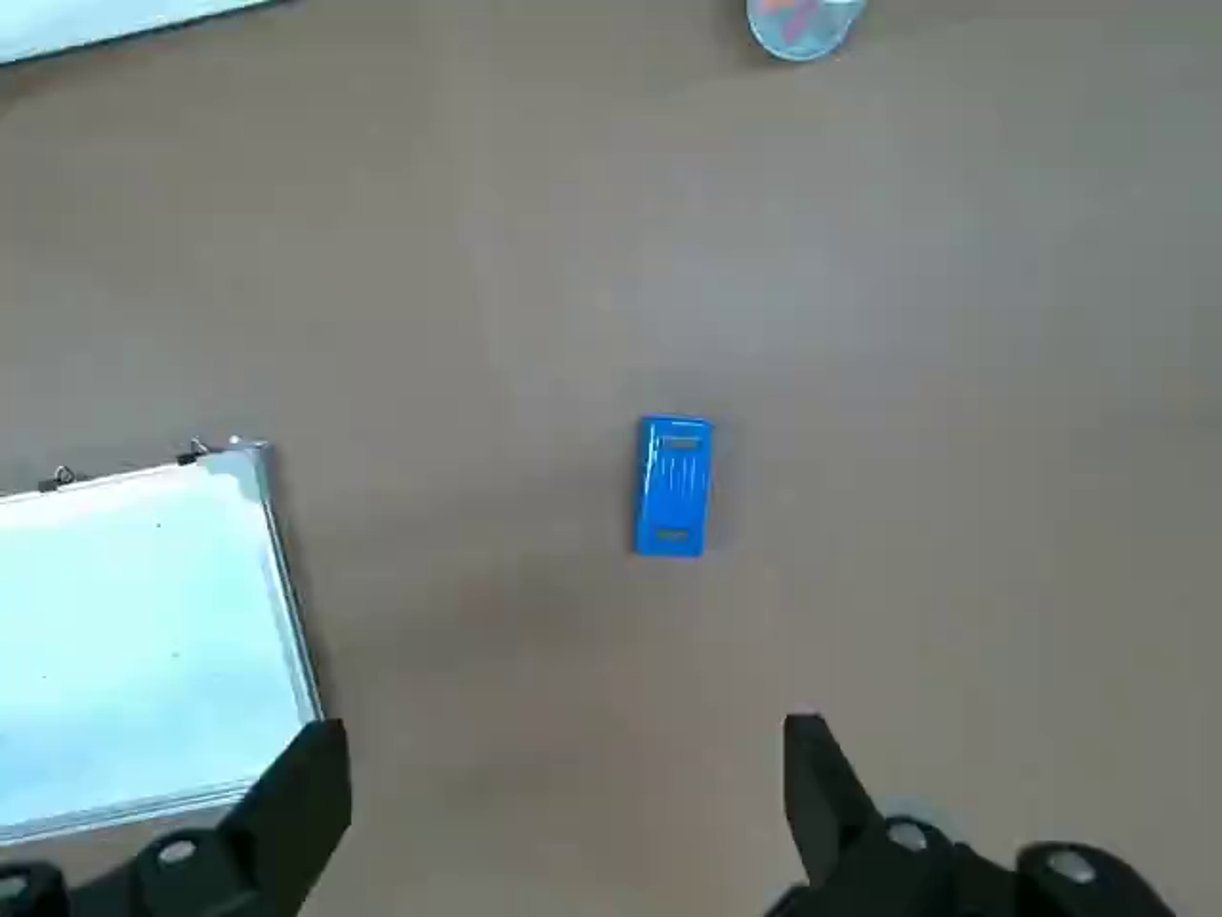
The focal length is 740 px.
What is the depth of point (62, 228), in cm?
58.9
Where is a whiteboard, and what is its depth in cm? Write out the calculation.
Location: (159, 679)
Opposite edges: (99, 479), (168, 812)
Size in the image = √((168 - 99)² + (812 - 479)²) = 340 px
True size ≈ 29.4 cm
Depth = focal length · true size / size in the image = 740 · 29.4 / 340 = 64.0 cm
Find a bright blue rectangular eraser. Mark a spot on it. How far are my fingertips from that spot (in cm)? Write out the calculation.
Where the fingertips would meet: at (573, 721), depth ≈ 15.6 cm
Bright blue rectangular eraser: at (676, 444), depth ≈ 56.2 cm
Ahead = object depth - fingertip depth = 56.2 - 15.6 = 40.6 cm
Right of the fingertips ≈ 5.7 cm
Down from the fingertips ≈ -6.8 cm
Total distance = √(ahead² + right² + down²) = √(40.6² + 5.7² + (-6.8)²) = 41.6 cm
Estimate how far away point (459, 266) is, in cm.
58.8
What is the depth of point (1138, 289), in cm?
58.1
